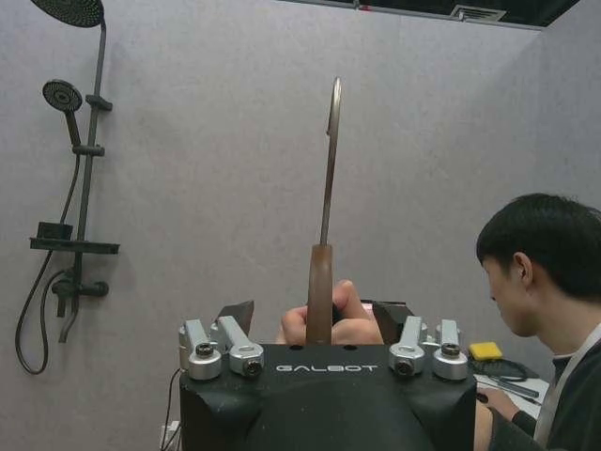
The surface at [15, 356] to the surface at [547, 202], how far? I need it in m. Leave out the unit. 1.79
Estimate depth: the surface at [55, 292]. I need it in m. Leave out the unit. 1.37
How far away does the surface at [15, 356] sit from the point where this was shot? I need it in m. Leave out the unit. 1.40
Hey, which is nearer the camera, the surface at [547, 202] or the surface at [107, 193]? surface at [547, 202]
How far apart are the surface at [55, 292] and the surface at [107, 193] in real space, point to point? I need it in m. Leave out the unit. 0.42
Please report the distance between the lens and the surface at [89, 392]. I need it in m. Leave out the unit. 1.42
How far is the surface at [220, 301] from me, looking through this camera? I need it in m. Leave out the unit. 1.47
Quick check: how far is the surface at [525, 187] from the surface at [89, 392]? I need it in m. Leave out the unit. 1.96
